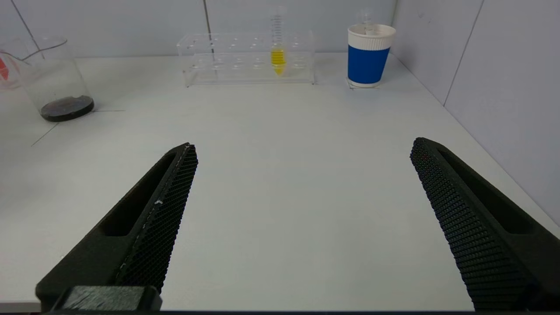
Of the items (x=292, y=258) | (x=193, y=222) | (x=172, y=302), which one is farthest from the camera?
(x=193, y=222)

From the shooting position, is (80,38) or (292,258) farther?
(80,38)

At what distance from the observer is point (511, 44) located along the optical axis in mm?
314

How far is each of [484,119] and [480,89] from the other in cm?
3.9

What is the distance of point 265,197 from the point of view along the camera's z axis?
297 millimetres

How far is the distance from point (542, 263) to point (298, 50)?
540mm

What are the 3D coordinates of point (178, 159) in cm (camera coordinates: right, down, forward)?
(-3.9, -0.1, 10.8)

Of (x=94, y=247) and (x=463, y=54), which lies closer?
(x=94, y=247)

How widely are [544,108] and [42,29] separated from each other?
2.919 ft

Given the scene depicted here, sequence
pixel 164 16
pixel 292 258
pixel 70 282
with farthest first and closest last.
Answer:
pixel 164 16 → pixel 292 258 → pixel 70 282

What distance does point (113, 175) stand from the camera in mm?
329

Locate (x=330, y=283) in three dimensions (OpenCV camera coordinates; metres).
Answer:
(0.038, 0.096, 0.223)

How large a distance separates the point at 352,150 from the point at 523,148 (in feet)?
0.584

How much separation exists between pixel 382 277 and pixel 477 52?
32.4 centimetres

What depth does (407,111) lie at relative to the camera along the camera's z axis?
436mm

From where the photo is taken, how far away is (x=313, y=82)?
1.709 feet

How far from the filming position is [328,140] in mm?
377

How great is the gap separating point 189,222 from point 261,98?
0.268 metres

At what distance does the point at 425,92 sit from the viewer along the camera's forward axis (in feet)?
1.598

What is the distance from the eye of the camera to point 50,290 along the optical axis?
62mm

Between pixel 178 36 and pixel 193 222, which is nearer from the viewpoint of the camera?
pixel 193 222

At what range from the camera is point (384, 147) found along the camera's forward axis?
0.363 meters

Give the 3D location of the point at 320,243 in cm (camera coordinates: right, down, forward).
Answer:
(3.4, 7.3, 25.2)
